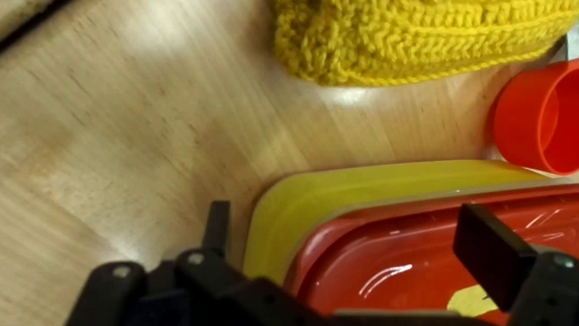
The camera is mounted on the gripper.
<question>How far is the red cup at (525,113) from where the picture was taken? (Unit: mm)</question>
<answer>~278 mm.</answer>
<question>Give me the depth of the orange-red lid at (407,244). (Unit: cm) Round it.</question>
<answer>~18 cm.</answer>
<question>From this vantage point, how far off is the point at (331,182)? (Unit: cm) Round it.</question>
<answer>~22 cm.</answer>
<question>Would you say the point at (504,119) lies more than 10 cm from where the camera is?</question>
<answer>Yep.</answer>
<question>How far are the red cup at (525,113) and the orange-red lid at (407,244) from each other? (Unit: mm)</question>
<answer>~158 mm.</answer>
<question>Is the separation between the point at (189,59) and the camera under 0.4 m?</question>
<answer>Yep.</answer>
